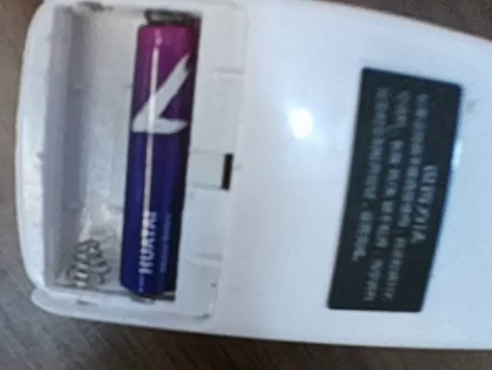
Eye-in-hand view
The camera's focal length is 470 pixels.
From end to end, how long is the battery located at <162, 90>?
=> ~42 mm
